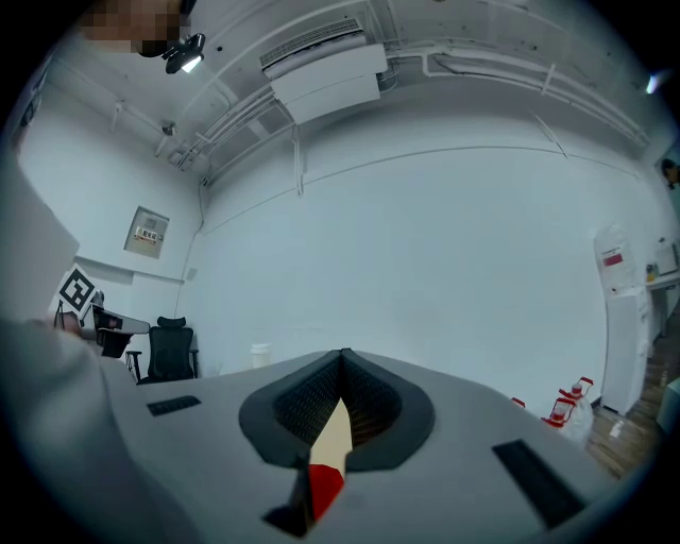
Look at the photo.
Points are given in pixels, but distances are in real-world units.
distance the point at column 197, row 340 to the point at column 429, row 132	307.6 cm
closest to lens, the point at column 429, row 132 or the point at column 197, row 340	the point at column 429, row 132
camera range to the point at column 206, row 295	143.5 cm
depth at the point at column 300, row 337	98.3 cm
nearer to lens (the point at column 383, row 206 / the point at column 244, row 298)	the point at column 383, row 206
